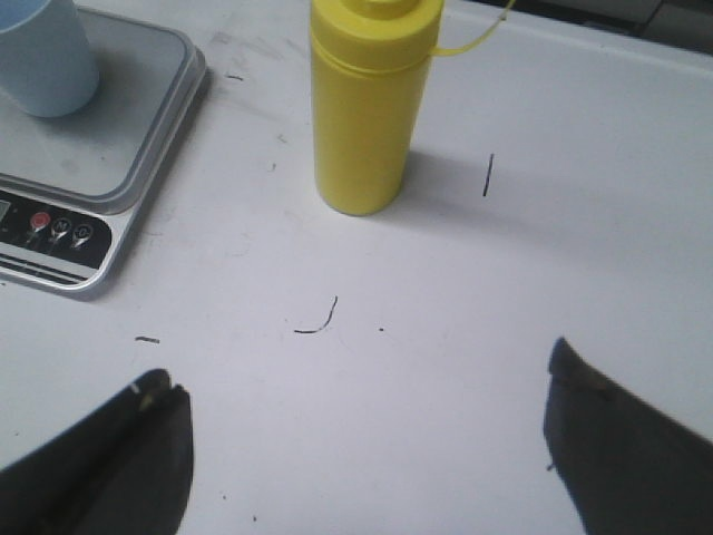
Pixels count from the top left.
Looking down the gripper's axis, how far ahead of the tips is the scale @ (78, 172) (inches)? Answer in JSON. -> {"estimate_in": 9.7}
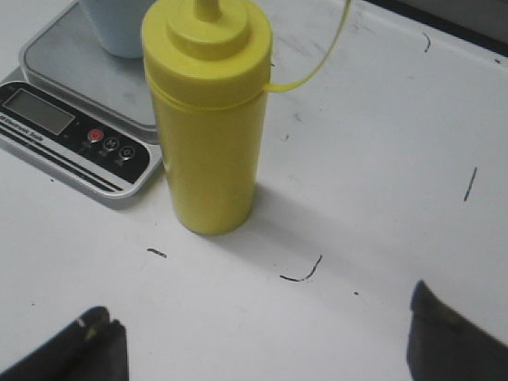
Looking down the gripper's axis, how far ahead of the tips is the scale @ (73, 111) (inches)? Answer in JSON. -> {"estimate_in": 10.4}
